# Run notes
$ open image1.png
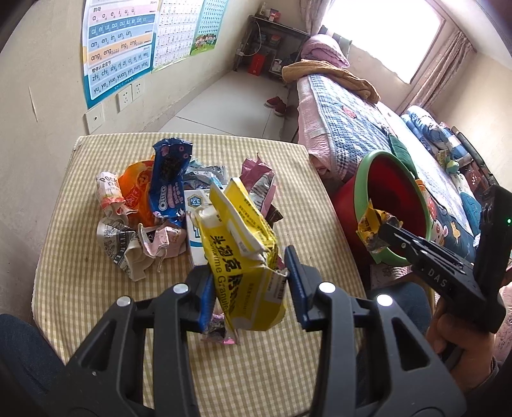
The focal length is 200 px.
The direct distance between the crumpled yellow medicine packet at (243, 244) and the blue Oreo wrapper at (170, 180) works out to 20 cm.
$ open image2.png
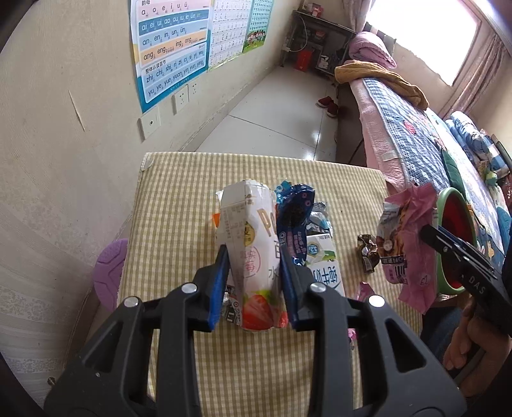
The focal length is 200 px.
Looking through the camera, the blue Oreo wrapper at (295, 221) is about 25 cm away.
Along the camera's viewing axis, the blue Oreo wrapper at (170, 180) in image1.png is 25 cm out.
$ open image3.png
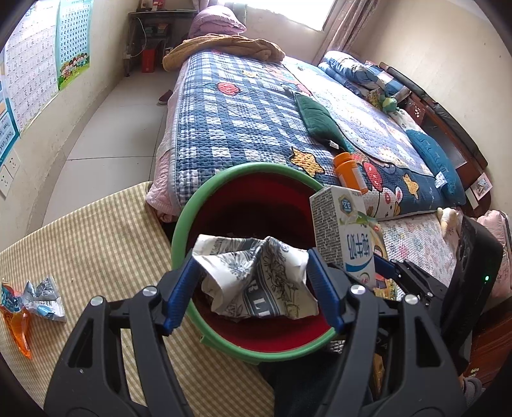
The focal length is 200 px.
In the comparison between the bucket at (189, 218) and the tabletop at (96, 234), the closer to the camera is the bucket.
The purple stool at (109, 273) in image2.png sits 39 cm from the camera.
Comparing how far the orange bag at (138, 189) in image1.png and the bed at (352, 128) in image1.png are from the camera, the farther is the bed.
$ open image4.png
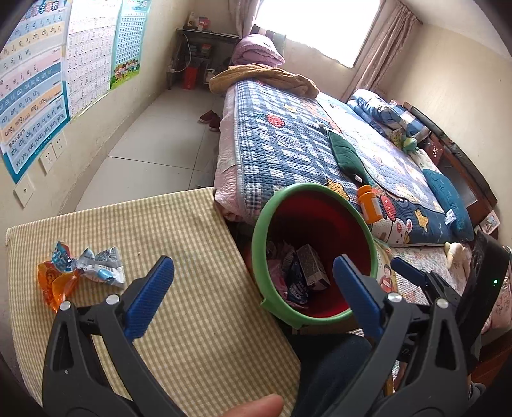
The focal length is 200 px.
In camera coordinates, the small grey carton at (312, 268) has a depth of 41 cm.
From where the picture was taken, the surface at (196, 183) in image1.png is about 28 cm away.
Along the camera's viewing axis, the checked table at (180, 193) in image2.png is 31 cm out.
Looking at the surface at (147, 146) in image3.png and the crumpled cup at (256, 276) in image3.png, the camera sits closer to the crumpled cup at (256, 276) in image3.png.
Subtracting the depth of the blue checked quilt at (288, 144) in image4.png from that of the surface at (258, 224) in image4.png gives -33 cm.
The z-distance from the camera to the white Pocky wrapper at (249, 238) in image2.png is 11 cm.
